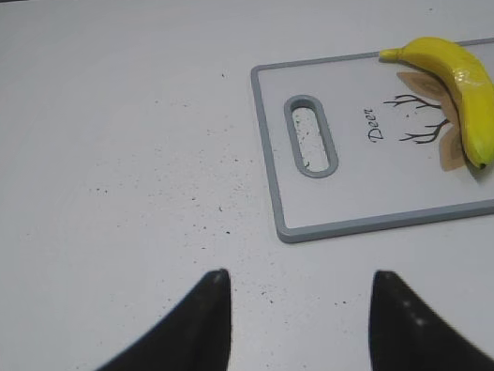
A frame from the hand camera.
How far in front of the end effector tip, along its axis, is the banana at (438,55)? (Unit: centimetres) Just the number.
36.5
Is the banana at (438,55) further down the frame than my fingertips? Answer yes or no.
no
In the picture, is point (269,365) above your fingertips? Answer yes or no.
no
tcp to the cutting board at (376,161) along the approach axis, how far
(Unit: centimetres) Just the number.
29.0
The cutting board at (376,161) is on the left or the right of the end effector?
right
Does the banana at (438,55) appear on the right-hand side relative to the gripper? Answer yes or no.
yes
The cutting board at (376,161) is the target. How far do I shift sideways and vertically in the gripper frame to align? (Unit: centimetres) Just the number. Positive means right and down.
[7.1, 5.3]
